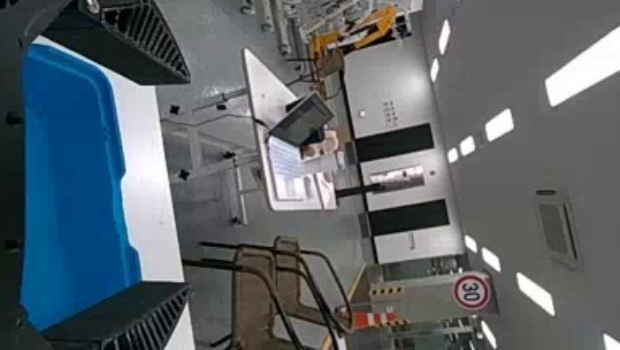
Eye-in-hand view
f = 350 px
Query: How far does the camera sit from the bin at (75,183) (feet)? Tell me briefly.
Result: Roughly 1.3 ft.
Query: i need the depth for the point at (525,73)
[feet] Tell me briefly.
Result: That's 12.8 ft.
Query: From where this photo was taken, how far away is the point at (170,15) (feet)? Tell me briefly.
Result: Somewhere near 7.2 ft.
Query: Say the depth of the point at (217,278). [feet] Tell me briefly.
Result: 6.8 ft or so.
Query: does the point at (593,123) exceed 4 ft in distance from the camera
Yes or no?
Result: Yes
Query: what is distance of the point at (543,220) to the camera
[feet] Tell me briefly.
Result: The depth is 13.0 ft.
